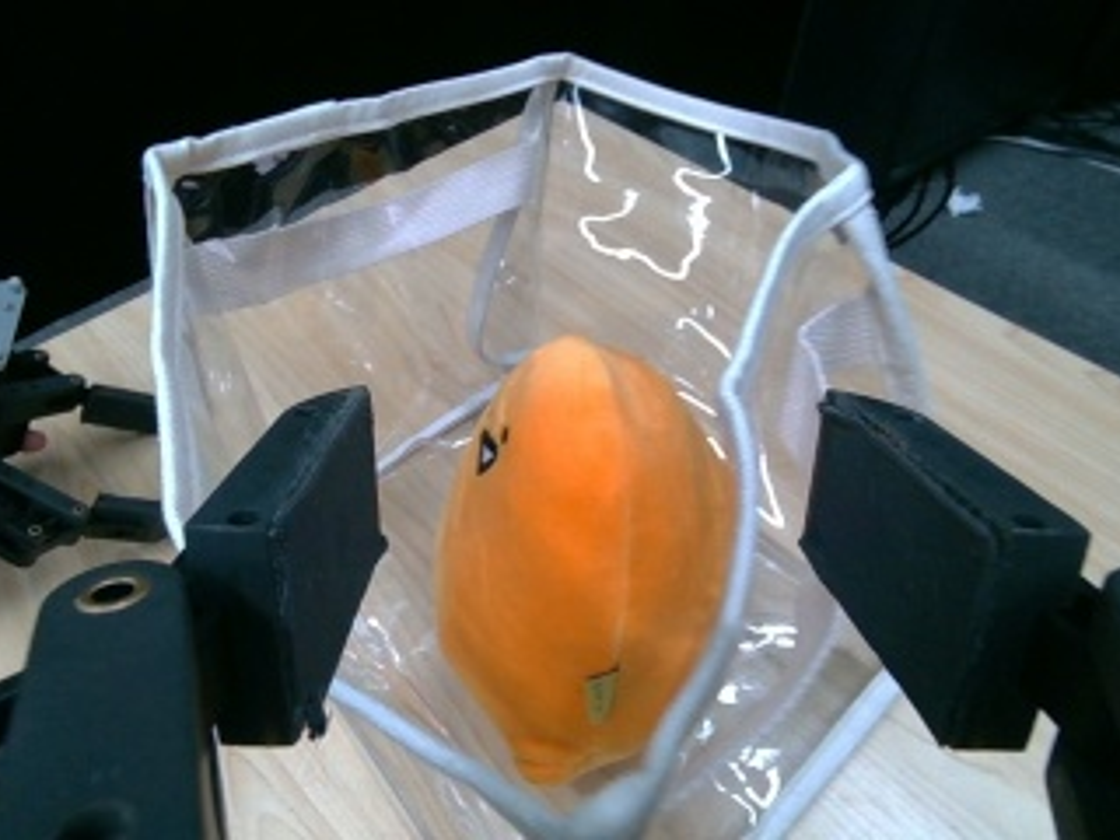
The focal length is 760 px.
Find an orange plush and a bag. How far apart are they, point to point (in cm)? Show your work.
Orange plush: at (586, 533), depth ≈ 21.9 cm
Bag: at (467, 218), depth ≈ 33.5 cm
Gap across the image ≈ 12.9 cm
Depth gap = 33.5 - 21.9 = 11.6 cm
Total distance = √(gap across the image² + depth gap²) = √(12.9² + 11.6²) = 17.3 cm
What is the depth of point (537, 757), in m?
0.244
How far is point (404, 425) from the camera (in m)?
0.407
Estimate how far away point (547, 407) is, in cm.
23.3
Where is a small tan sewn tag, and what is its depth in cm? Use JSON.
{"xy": [600, 684], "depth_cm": 22.5}
